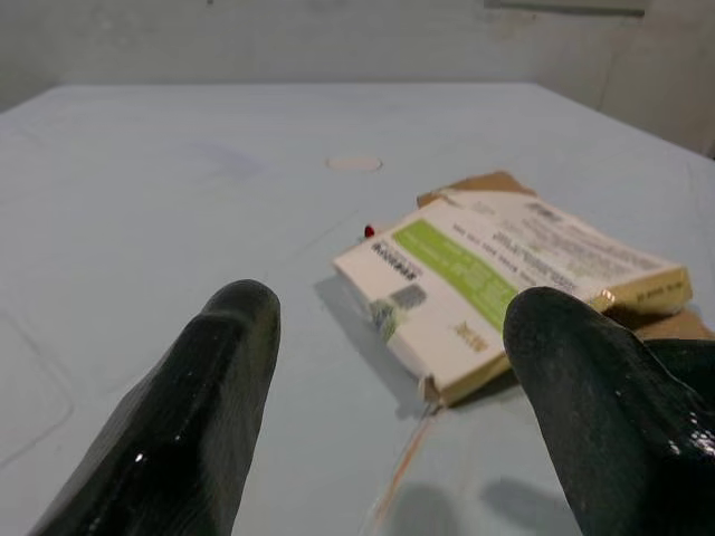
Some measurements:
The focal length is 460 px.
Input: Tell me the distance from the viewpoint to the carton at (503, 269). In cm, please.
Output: 21.7 cm.
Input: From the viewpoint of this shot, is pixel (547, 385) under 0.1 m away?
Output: Yes.
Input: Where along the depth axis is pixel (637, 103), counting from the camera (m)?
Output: 0.887 m.
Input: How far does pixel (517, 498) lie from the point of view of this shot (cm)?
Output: 14.9 cm.
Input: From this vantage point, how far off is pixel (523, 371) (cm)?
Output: 9.6 cm.
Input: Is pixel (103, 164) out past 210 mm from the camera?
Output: Yes.
